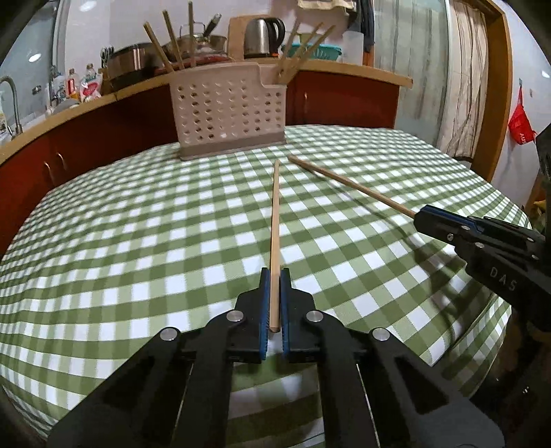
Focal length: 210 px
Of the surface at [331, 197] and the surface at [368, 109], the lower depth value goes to the surface at [331, 197].
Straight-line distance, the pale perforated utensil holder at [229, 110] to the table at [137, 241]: 0.229 m.
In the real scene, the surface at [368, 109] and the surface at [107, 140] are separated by 0.985 m, point to point.
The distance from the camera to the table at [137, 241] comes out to 0.165 m.
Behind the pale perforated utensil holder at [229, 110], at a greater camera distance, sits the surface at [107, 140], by 0.309 m.
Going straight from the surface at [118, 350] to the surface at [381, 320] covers 0.167 m.
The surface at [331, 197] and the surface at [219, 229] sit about 0.117 m from each other.
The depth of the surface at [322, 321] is 0.073 m.
